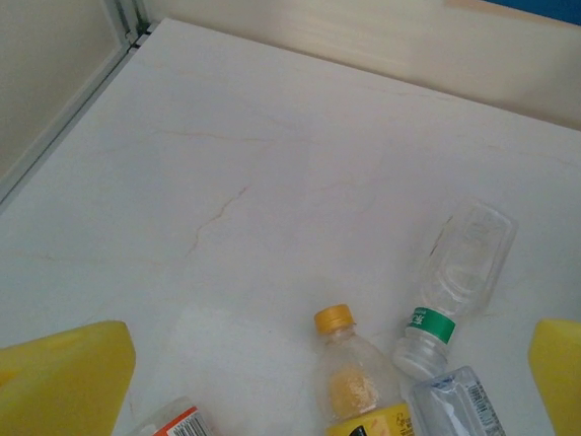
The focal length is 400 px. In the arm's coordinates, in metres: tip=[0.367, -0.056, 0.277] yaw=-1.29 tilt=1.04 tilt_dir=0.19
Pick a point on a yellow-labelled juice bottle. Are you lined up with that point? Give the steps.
Yellow-labelled juice bottle: pixel (361, 403)
Where the gripper would land if it went straight down: (284, 420)
Gap right in the picture ≈ 0.051 m
Gap up in the picture ≈ 0.007 m
Picture right, in the arm's axes = (cos(yaw), sin(yaw)) = (cos(-1.29), sin(-1.29)) = (0.277, -0.961)
Picture up, in the arm's axes = (-sin(yaw), cos(yaw)) = (0.961, 0.277)
Move = gap right × picture right + gap up × picture up = 0.051 × (0.277, -0.961) + 0.007 × (0.961, 0.277) = (0.021, -0.047) m
Goal = tip + move = (0.367, -0.056) + (0.021, -0.047) = (0.388, -0.103) m
Length of the move = √(0.021² + (-0.047)²) = 0.051 m
Lined up (within 0.02 m)? 0.051 ≥ 0.02, so no
